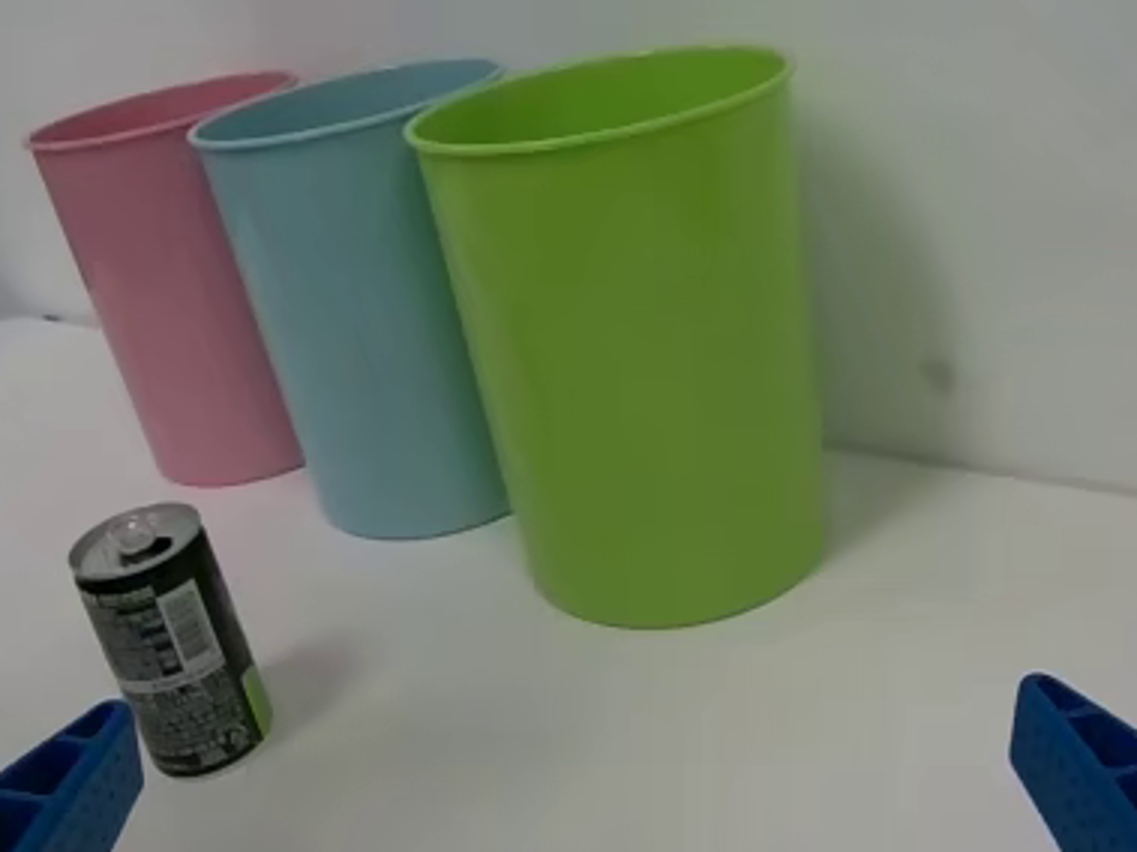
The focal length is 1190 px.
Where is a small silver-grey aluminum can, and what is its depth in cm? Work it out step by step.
Pixel: (175, 637)
Edges: (123, 515), (224, 766)
Size in the image = sqrt((224 - 123)**2 + (766 - 515)**2) = 271 px
Physical size ~ 11.1 cm
Distance from the camera = focal length * physical size / size in the image = 1190 * 11.1 / 271 = 48.7 cm
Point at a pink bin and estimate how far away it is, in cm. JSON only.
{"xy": [169, 277], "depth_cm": 66.2}
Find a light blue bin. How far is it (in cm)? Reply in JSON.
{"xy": [370, 295], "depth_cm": 56.6}
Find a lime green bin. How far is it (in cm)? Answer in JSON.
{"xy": [643, 334], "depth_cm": 45.7}
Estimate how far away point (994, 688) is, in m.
0.449
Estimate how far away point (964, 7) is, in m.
0.495
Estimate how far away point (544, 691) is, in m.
0.497
